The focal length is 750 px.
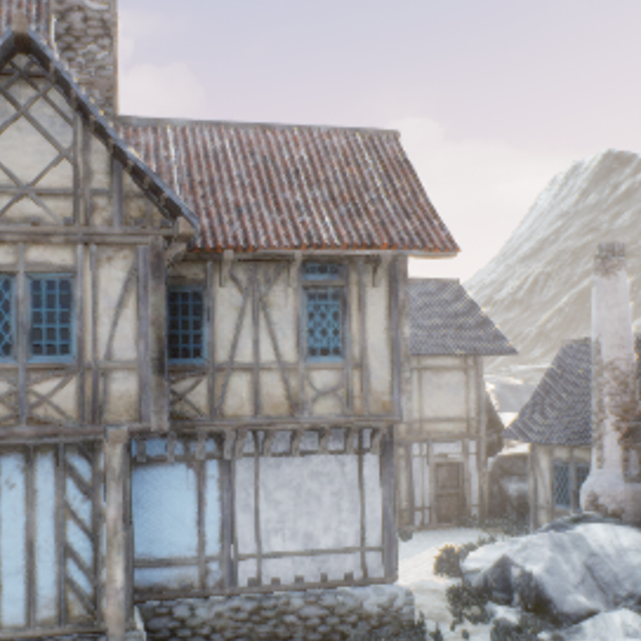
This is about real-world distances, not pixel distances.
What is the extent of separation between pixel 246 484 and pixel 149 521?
183cm

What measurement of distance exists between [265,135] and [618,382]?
1051 cm

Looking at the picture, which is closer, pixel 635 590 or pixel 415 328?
pixel 635 590

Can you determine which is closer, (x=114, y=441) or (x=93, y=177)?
(x=114, y=441)

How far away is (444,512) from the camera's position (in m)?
25.8

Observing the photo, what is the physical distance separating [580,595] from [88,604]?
30.4ft

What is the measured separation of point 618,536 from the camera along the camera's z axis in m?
16.8

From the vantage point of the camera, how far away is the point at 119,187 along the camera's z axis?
1142cm

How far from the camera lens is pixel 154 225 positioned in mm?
11568

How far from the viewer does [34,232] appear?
35.9ft

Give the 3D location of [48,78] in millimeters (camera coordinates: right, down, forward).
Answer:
(-4162, -3645, 11271)

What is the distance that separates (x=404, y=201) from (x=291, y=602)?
770 centimetres

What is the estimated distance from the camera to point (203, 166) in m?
14.2

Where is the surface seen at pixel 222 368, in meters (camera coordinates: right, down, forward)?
(-1.72, 0.85, 12.77)

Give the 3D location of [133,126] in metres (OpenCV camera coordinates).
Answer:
(-3.74, -3.80, 14.77)

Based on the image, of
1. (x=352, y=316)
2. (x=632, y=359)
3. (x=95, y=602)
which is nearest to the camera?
(x=95, y=602)

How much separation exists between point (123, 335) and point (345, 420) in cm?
429

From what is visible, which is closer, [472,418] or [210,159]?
[210,159]

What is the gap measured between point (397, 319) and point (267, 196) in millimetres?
3245

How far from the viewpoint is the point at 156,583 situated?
41.4 feet

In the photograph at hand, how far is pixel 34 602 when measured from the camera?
10539 mm

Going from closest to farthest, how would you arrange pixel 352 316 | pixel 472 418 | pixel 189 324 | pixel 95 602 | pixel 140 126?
pixel 95 602 → pixel 189 324 → pixel 352 316 → pixel 140 126 → pixel 472 418

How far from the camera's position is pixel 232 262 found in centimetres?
1306
